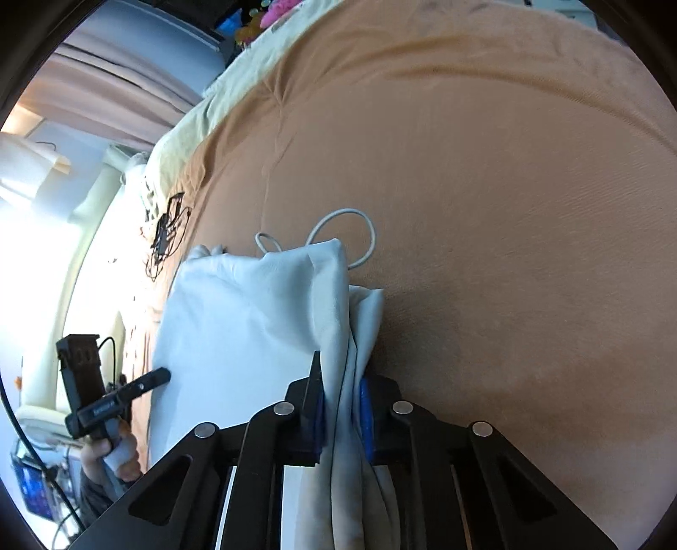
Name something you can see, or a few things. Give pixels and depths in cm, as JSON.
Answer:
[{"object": "white drawstring", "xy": [373, 233], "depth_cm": 16.9}, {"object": "pale yellow blanket", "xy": [212, 114], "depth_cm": 73.0}, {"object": "garment", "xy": [246, 321], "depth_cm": 19.1}]

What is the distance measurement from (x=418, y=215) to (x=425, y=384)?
0.316ft

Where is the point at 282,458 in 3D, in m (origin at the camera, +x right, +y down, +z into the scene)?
(-0.017, 0.048, 0.062)

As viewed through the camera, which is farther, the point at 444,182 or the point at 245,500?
the point at 444,182

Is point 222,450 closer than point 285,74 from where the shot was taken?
Yes

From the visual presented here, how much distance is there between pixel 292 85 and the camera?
15.67 inches

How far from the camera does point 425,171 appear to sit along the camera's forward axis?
0.155 metres

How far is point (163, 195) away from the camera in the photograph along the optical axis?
0.904m

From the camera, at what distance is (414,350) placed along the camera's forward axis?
125 millimetres

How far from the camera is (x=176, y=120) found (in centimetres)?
107.8

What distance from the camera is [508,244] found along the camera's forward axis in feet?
0.354

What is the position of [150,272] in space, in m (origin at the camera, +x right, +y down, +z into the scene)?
(-0.745, -0.074, 0.822)

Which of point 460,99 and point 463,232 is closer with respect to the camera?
point 463,232

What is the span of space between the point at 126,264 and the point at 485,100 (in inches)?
51.21

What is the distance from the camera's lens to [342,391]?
0.096m

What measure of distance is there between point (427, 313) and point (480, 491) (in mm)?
92

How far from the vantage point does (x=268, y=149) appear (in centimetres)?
38.0

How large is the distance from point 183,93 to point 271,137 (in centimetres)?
127.9
